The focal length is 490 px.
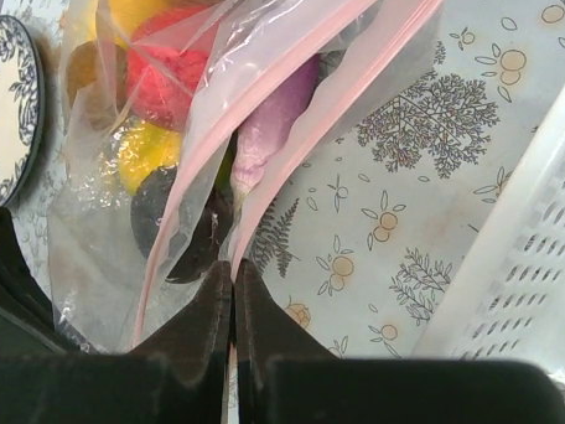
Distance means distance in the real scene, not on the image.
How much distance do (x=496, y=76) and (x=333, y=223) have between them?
11.0 centimetres

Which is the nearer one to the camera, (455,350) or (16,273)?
(455,350)

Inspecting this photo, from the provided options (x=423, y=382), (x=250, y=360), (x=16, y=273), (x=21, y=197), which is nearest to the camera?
(x=423, y=382)

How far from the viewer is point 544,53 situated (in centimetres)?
22.8

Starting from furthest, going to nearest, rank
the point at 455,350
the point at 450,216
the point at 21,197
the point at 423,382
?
the point at 21,197 > the point at 450,216 > the point at 455,350 > the point at 423,382

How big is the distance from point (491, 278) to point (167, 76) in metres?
0.160

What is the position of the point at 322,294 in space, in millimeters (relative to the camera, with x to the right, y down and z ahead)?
(23, 47, 284)

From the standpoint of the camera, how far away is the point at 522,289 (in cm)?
18.5

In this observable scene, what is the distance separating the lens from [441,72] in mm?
253

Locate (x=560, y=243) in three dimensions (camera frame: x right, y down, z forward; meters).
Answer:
(0.102, 0.012, 0.188)

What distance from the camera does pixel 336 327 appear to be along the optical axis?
0.915 ft

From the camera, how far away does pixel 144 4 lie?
0.802 ft

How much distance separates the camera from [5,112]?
504mm

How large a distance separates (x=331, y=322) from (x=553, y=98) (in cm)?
15.6

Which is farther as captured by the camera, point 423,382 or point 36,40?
point 36,40

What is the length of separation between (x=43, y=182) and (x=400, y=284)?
0.366 metres

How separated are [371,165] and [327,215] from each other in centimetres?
3.8

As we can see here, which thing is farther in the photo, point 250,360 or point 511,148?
point 511,148

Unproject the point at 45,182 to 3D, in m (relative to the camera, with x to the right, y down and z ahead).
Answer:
(-0.235, -0.029, 0.463)

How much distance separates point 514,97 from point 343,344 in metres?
0.152

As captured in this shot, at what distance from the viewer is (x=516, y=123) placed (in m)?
0.233

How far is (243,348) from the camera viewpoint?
0.082m

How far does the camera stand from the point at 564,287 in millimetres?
212
